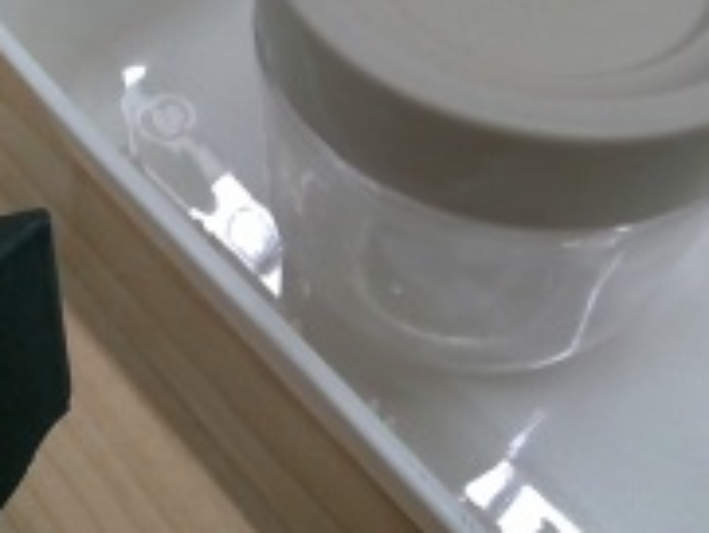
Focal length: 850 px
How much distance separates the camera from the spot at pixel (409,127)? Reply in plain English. 97 millimeters or so.
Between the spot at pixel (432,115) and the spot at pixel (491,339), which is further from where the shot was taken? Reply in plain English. Farther: the spot at pixel (491,339)
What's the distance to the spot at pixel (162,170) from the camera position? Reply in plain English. 192 millimeters or so.
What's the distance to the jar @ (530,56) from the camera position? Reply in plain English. Approximately 104 millimeters.
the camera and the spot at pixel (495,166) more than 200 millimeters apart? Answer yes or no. no
